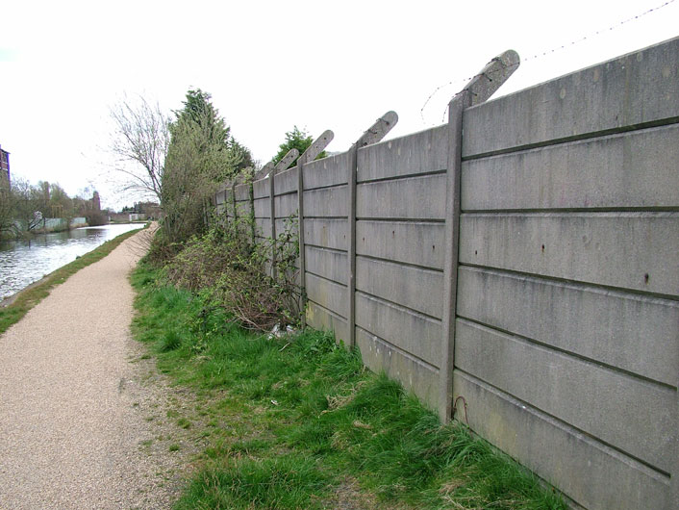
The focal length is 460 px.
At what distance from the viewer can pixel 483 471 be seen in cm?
236

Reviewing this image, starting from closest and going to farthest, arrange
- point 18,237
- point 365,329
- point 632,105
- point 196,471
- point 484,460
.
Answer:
point 632,105 < point 484,460 < point 196,471 < point 365,329 < point 18,237

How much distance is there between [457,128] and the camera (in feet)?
9.13

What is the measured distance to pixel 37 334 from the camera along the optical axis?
719 centimetres

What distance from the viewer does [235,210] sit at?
9109 mm

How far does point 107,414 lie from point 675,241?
4267 millimetres

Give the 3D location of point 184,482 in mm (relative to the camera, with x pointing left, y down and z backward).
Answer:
(971, 1422, -2900)

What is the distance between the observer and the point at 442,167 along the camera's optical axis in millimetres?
2951

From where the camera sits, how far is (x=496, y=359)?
249cm

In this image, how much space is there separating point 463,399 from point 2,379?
5.01 metres

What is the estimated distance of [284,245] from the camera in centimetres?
640

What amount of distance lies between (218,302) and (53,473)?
3.04 metres

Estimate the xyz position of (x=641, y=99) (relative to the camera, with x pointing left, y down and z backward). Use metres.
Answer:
(-1.11, -0.57, -1.71)

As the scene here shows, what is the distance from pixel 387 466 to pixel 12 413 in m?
3.52

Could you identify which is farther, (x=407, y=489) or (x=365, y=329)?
(x=365, y=329)

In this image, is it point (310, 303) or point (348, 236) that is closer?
point (348, 236)

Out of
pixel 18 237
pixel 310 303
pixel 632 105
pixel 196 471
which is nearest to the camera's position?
pixel 632 105

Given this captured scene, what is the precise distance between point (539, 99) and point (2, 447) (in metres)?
4.31

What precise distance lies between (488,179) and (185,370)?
3.89 metres

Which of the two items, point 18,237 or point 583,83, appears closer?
point 583,83

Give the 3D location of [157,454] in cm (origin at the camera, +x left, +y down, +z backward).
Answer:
(130, 142, -330)

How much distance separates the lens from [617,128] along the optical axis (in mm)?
1799

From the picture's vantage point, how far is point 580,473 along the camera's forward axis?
6.48 feet
